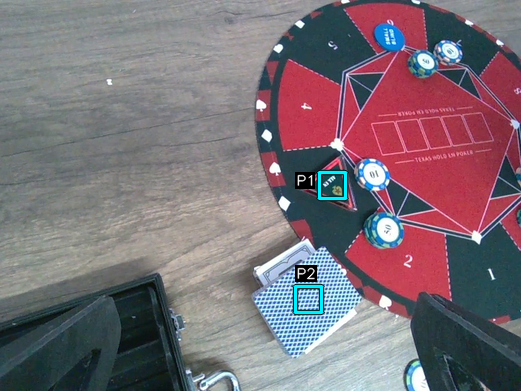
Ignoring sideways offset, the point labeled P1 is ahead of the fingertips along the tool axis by 10.6 inches.
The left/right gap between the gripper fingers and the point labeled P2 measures 1.6 inches right.
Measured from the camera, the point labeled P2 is 11.5 inches away.
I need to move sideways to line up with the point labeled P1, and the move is 3.1 inches right.
